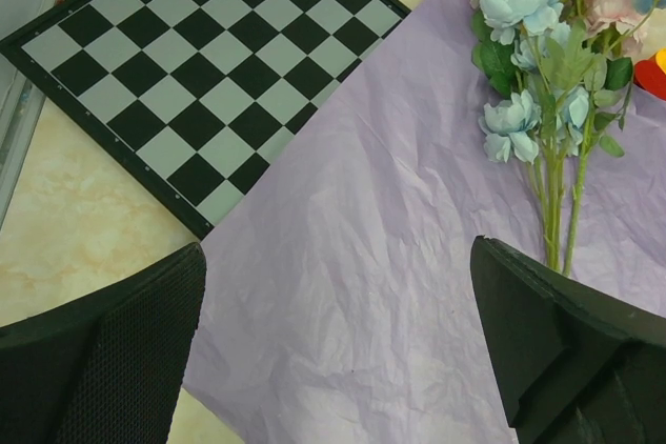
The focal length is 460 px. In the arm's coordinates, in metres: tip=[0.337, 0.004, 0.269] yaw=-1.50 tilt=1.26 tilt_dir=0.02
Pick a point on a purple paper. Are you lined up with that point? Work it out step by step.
Purple paper: at (341, 354)
Where the gripper would land, going straight down: (298, 323)
Gap right in the image ≈ 0.037 m
Gap up in the image ≈ -0.022 m
Image right, in the arm's axes = (cos(yaw), sin(yaw)) = (cos(-1.50), sin(-1.50)) = (0.071, -0.997)
Image up, in the arm's axes = (-sin(yaw), cos(yaw)) = (0.997, 0.071)
Move = gap right × image right + gap up × image up = 0.037 × (0.071, -0.997) + (-0.022) × (0.997, 0.071) = (-0.019, -0.038) m
Target = tip + move = (0.337, 0.004) + (-0.019, -0.038) = (0.318, -0.034) m
Distance to move = √((-0.019)² + (-0.038)²) = 0.042 m
Lined up (within 0.02 m)? 0.042 ≥ 0.02, so no
